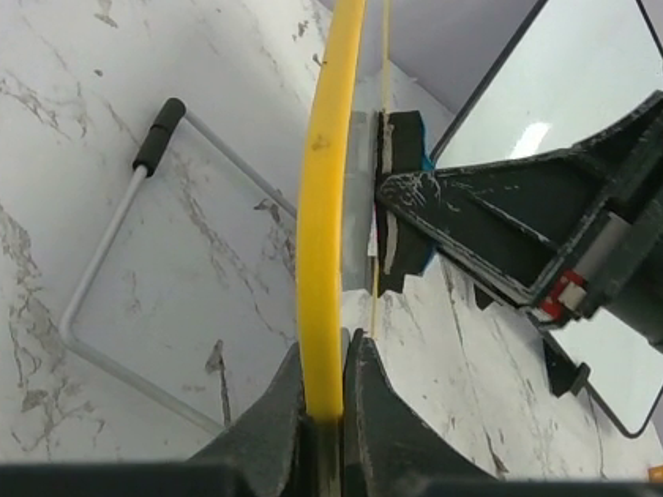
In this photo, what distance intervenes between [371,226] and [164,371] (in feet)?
0.354

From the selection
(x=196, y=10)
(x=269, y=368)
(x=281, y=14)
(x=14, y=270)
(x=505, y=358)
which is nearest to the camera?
(x=14, y=270)

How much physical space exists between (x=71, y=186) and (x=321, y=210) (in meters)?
0.198

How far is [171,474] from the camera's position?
34 mm

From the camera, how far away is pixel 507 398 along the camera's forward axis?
1.612 feet

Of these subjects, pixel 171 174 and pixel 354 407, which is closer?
pixel 354 407

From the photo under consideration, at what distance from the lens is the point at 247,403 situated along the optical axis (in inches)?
10.82

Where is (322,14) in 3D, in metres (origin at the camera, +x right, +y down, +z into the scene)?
(-0.007, -0.198, 0.532)

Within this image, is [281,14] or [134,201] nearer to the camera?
[134,201]

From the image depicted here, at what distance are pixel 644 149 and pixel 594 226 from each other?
0.036 meters

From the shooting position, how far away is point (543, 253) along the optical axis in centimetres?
25.1

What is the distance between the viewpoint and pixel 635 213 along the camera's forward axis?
0.803 feet

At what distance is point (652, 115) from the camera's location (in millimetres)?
245

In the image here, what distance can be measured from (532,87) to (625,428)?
1.207 feet

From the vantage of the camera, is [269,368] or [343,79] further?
[269,368]

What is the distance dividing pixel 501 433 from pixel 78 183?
347 millimetres

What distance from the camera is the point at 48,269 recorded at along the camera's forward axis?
22.9 cm

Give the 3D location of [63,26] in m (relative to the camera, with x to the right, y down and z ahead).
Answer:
(-0.123, -0.103, 0.290)

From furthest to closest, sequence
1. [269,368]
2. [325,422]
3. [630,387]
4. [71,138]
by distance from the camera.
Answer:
1. [630,387]
2. [269,368]
3. [71,138]
4. [325,422]

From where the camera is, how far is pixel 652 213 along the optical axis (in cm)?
23.4

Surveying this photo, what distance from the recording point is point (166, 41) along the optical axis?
0.345 m

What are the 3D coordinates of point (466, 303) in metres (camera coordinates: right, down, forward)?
(0.111, 0.046, 0.504)

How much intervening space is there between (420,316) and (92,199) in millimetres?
251
